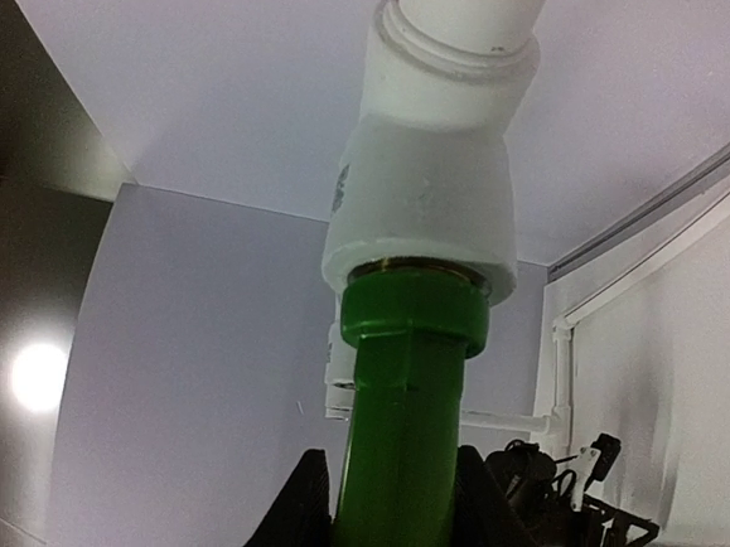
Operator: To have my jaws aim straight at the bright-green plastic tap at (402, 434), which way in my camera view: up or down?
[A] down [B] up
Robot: B
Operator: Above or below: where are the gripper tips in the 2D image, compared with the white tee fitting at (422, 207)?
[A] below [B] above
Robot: A
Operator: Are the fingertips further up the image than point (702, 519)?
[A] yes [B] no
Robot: A
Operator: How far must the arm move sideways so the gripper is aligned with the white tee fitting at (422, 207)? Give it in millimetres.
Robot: 3 millimetres right
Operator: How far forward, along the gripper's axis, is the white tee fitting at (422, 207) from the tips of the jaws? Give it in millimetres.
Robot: 8 millimetres
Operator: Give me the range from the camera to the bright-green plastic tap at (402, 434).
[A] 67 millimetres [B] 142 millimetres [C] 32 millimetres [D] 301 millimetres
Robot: A
